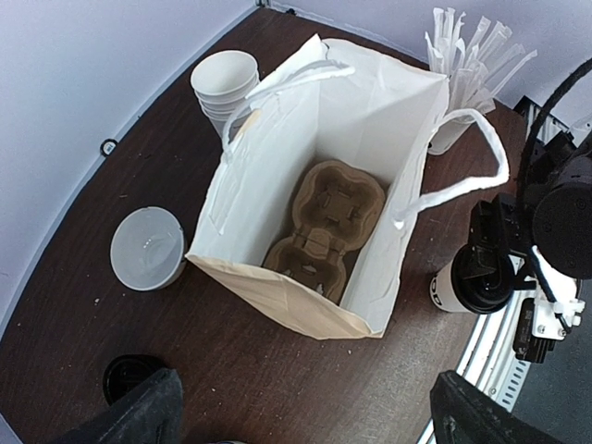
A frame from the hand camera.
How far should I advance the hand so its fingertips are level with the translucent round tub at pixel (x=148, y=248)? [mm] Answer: About 312 mm.
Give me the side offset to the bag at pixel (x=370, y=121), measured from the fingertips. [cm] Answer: Best guess: 6.3 cm right.
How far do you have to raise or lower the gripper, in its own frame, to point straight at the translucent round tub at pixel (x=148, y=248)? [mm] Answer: Shift 112 mm down.
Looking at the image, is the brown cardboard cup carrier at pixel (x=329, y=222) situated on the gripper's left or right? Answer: Right!
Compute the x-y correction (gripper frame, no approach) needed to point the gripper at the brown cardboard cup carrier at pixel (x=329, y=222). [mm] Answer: Shift 31 mm right and 79 mm down.
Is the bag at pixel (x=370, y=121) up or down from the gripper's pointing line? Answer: Shift up.
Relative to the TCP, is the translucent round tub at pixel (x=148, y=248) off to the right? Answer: No
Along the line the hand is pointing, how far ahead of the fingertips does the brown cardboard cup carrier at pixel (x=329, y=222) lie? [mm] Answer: Something like 333 mm.
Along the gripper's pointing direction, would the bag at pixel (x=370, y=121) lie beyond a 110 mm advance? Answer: Yes
